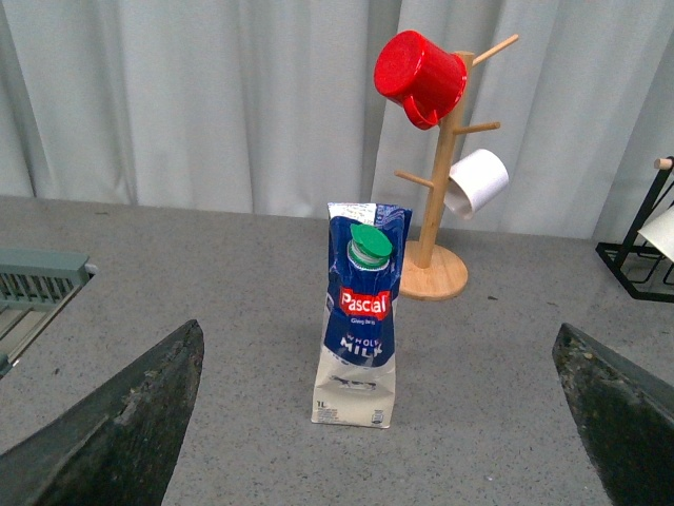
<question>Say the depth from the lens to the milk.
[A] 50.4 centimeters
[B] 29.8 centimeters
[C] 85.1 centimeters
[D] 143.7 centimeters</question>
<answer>[B] 29.8 centimeters</answer>
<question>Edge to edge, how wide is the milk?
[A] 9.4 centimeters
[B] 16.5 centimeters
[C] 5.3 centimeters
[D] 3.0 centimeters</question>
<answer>[C] 5.3 centimeters</answer>
